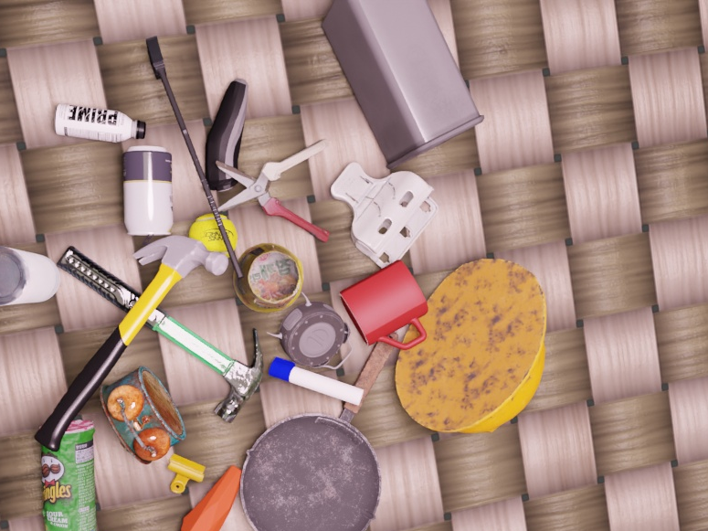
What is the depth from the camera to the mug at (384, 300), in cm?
116.7
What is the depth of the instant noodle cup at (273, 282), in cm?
113.3
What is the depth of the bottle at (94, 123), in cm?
111.3
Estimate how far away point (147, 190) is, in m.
1.087
